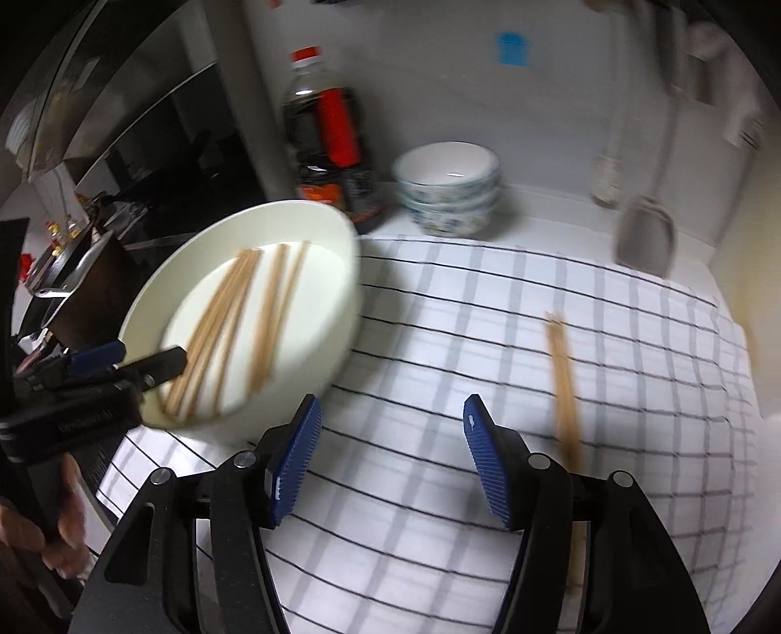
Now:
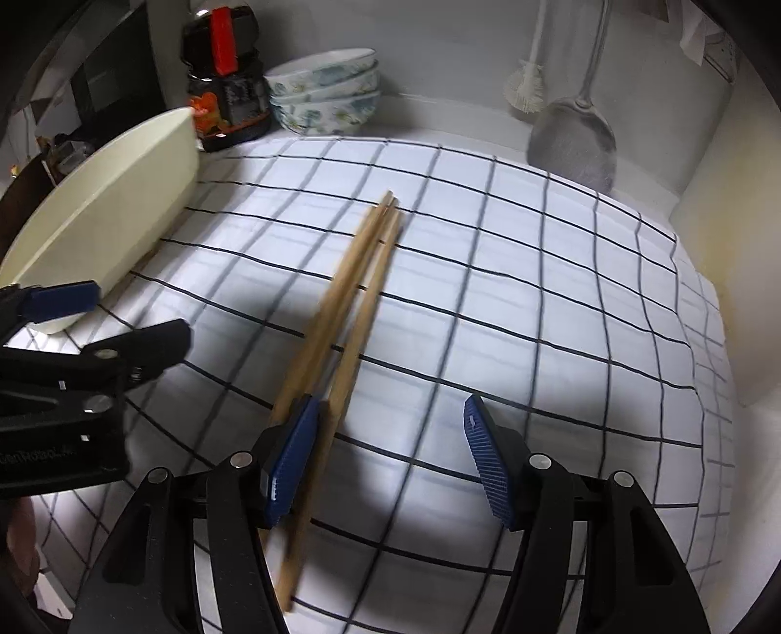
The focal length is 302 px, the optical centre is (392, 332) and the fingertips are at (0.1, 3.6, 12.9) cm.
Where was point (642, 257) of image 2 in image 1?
[693, 326]
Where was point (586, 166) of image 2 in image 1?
[657, 255]
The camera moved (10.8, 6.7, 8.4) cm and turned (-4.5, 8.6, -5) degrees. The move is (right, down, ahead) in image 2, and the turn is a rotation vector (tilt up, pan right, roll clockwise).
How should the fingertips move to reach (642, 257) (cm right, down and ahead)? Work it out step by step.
Match in image 1: (693, 326)
Lens distortion: too large to triangulate
Depth by eye ~ 18.1 cm
Right of the camera ~ 21.0 cm
Down from the camera ~ -6.3 cm
Offset = (right, down, depth) - fingertips = (21.0, -6.3, 18.1) - (0.1, 3.6, 12.9) = (20.9, -9.9, 5.2) cm
If I closed now, would that point be between the fingertips? no
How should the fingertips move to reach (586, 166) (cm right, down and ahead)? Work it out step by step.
Match in image 1: (657, 255)
Lens distortion: too large to triangulate
Depth by eye ~ 20.1 cm
Right of the camera ~ 17.7 cm
Down from the camera ~ -15.2 cm
Offset = (right, down, depth) - fingertips = (17.7, -15.2, 20.1) - (0.1, 3.6, 12.9) = (17.6, -18.8, 7.2) cm
If I closed now, would that point be between the fingertips? no
